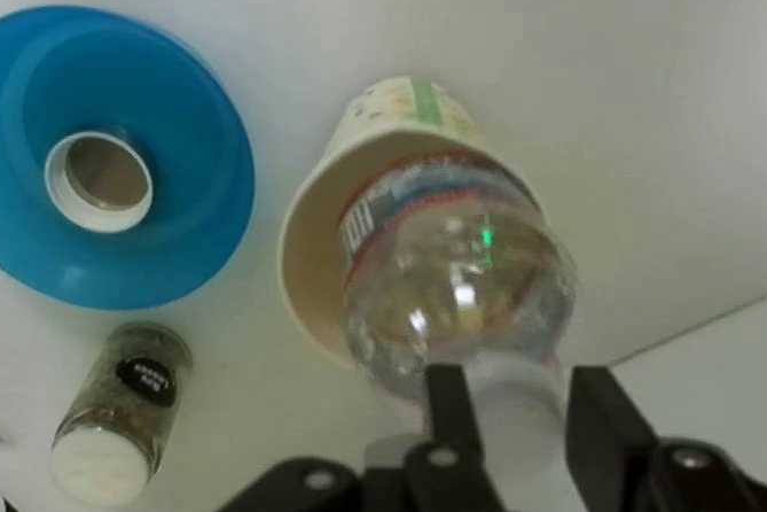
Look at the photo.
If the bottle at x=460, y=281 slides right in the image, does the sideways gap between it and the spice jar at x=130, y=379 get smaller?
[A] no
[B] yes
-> A
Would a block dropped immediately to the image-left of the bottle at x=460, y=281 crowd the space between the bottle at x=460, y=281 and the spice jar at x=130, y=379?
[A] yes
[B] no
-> A
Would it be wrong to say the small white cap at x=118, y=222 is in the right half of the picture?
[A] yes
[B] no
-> A
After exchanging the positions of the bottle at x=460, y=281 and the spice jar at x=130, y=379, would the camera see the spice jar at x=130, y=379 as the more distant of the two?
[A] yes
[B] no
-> B
